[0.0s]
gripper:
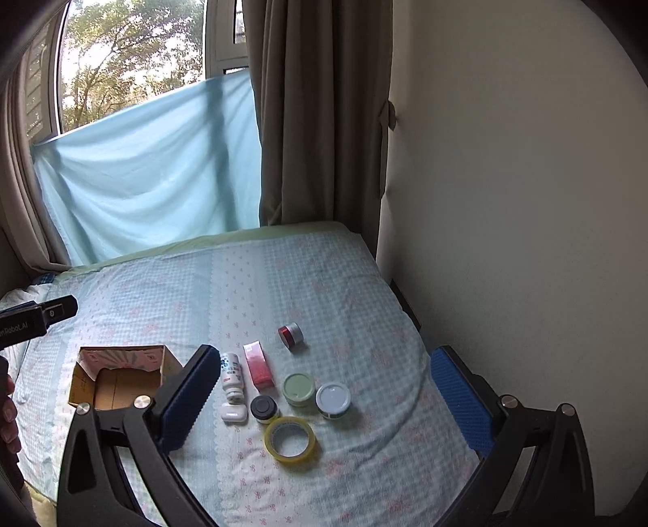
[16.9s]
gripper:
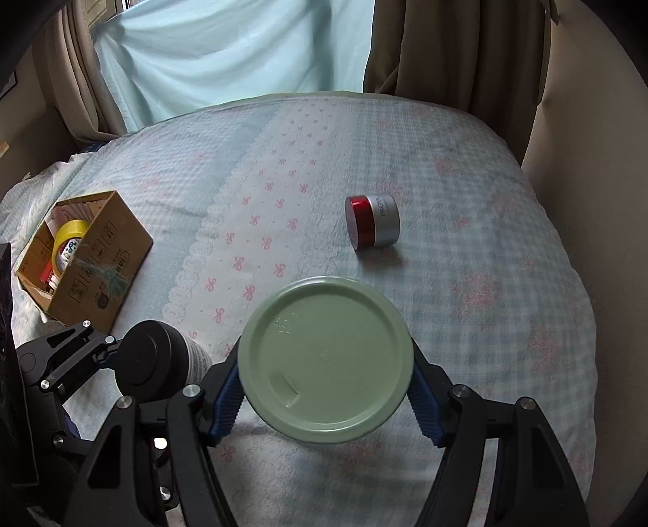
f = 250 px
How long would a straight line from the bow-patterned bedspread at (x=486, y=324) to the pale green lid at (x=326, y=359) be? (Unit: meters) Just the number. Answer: 0.176
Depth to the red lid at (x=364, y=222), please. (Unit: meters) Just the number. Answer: 0.212
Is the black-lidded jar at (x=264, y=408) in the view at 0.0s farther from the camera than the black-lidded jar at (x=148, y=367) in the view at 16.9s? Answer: yes
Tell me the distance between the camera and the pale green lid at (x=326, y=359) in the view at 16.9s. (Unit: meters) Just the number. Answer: 0.086
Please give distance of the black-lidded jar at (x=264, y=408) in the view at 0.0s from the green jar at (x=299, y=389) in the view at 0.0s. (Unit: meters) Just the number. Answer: 0.081
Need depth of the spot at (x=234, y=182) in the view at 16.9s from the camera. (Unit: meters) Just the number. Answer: 0.323
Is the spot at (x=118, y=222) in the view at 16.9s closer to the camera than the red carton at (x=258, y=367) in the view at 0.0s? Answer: yes
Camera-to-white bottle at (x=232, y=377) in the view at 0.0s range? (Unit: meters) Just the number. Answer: 0.468
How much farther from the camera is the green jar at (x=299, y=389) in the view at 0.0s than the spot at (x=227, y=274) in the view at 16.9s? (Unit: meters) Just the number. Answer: 0.217
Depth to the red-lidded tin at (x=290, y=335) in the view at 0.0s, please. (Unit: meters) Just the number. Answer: 0.549
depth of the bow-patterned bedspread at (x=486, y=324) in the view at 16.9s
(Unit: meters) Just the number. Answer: 0.185
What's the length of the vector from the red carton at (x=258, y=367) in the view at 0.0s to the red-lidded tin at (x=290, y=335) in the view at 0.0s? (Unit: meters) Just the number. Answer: 0.106
